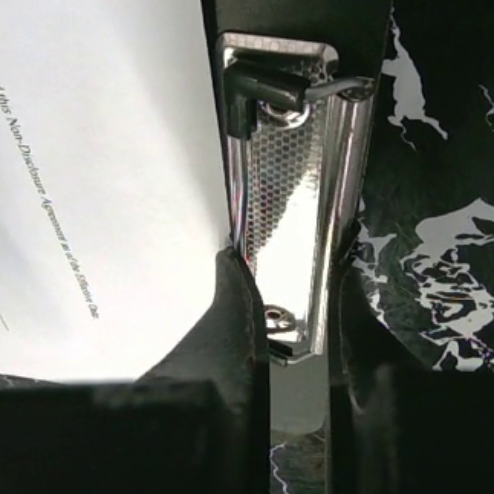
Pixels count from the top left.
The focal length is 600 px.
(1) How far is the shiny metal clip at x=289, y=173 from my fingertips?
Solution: 32 mm
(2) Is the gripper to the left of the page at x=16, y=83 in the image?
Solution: No
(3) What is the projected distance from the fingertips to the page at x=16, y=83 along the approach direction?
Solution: 17 mm
